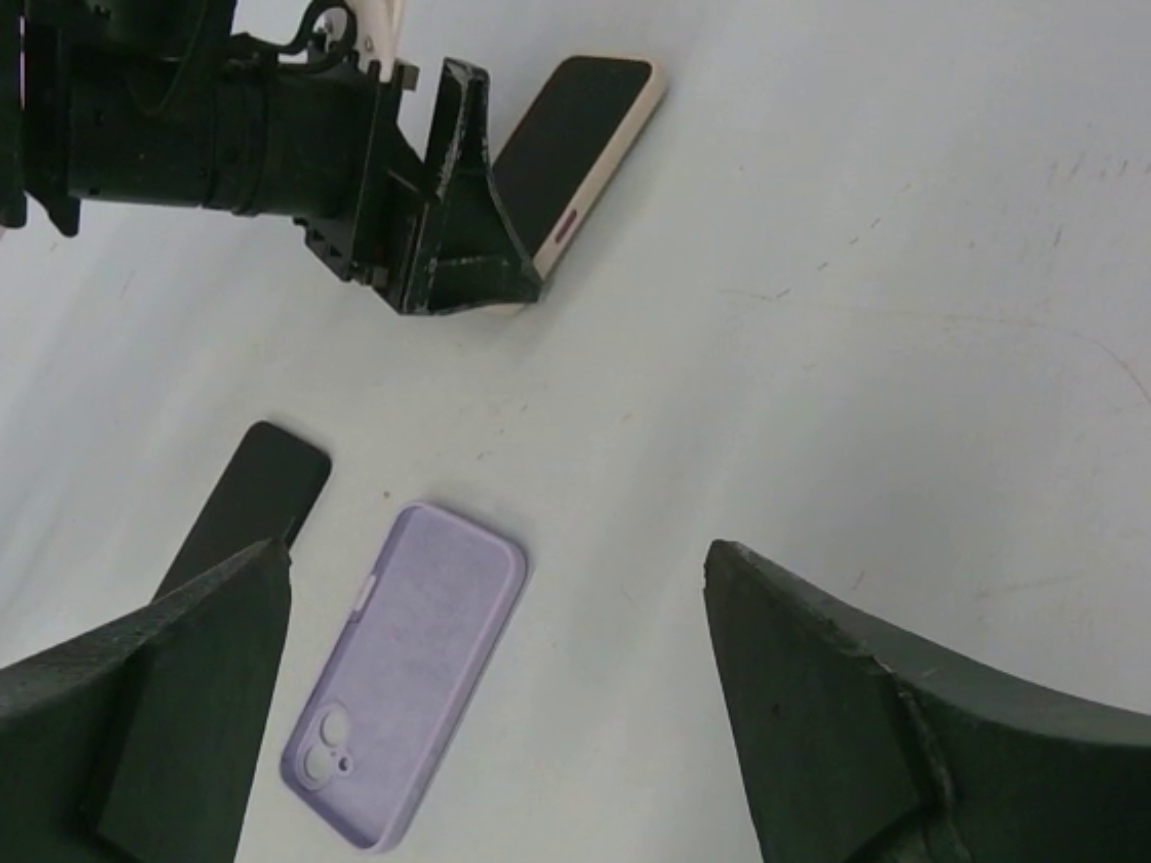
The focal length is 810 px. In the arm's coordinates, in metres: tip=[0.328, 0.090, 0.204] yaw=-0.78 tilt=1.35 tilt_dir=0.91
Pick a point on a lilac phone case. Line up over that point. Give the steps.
Lilac phone case: at (401, 675)
Spot straight below the gripper: (742, 694)
Offset right in the picture ≈ -0.157 m
Offset up in the picture ≈ 0.021 m
Picture right, in the arm's axes = (cos(yaw), sin(yaw)) = (cos(-0.78), sin(-0.78)) = (0.711, -0.703)
Picture up, in the arm's axes = (-sin(yaw), cos(yaw)) = (0.703, 0.711)
Move = offset right × picture right + offset up × picture up = -0.157 × (0.711, -0.703) + 0.021 × (0.703, 0.711) = (-0.097, 0.125) m
Target = tip + move = (0.328, 0.090) + (-0.097, 0.125) = (0.231, 0.215) m
Length of the move = √((-0.097)² + 0.125²) = 0.158 m
Lined up to begin with (within 0.02 m)? 0.158 ≥ 0.02, so no
